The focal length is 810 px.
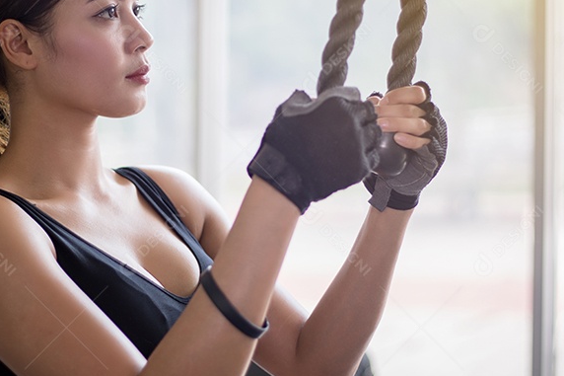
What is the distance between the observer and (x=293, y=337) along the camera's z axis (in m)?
1.27

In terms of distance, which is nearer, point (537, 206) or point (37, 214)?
point (37, 214)

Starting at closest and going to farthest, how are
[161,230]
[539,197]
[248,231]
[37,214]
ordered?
1. [248,231]
2. [37,214]
3. [161,230]
4. [539,197]

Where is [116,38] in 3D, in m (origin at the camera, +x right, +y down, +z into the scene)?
(-0.24, -0.21, 1.15)

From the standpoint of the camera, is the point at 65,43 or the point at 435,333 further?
the point at 435,333

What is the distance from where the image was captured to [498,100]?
277 centimetres

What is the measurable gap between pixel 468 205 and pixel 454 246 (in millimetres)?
149

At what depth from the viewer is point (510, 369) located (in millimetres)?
2825

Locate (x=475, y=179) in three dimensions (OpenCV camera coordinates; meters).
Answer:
(0.67, -0.03, 2.83)

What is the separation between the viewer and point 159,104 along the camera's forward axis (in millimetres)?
3008

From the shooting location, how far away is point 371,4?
2.83m

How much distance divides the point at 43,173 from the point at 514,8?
2.00m

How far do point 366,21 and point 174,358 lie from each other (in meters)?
2.15

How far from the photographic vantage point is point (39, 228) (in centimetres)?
107

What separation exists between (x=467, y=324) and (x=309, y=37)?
116 centimetres

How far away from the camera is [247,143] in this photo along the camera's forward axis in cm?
300

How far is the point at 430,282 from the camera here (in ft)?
9.52

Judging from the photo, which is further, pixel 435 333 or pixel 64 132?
pixel 435 333

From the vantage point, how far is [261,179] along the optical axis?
2.81ft

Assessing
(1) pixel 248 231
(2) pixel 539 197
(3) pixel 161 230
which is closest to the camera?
(1) pixel 248 231

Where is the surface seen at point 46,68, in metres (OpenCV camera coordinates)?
(-0.35, -0.18, 1.17)

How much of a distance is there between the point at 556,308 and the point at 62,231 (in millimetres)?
1949

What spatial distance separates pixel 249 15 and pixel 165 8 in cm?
32
